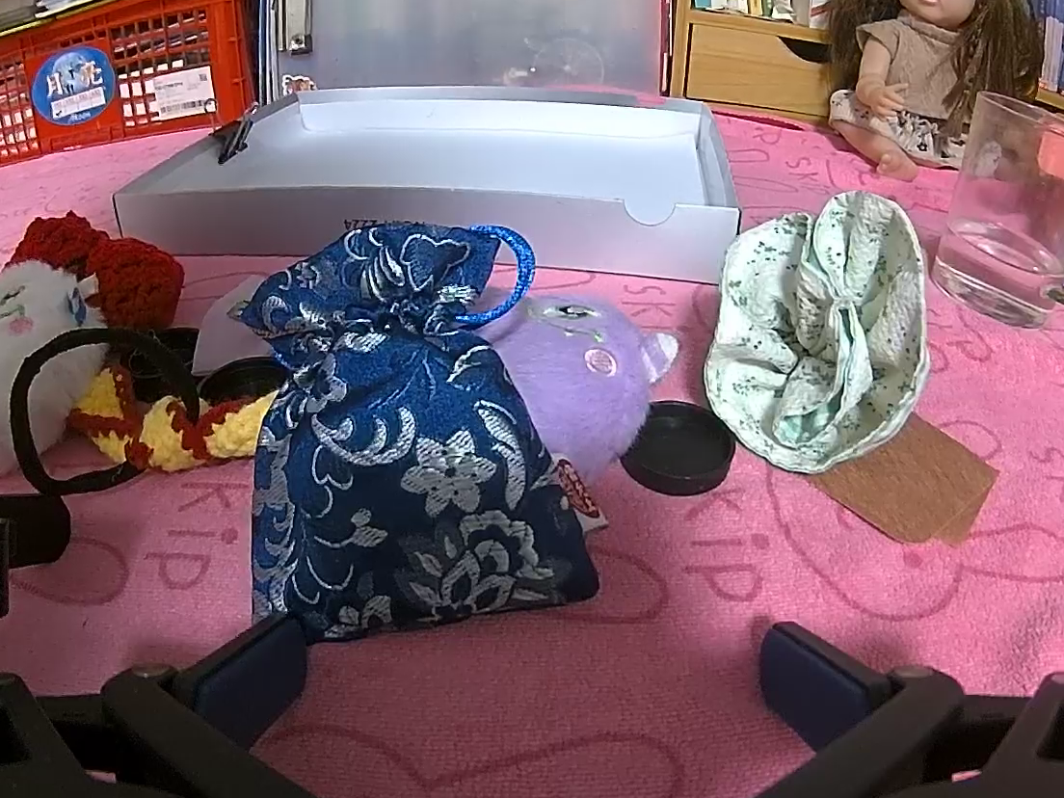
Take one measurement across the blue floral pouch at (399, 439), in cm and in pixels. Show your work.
True size ≈ 9.2 cm
Edge pixels: (365, 227), (430, 624)
Size in the image = √((430 - 365)² + (624 - 227)²) = 402 px
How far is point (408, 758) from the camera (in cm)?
13.7
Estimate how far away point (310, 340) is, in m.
0.161
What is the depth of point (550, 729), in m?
0.143
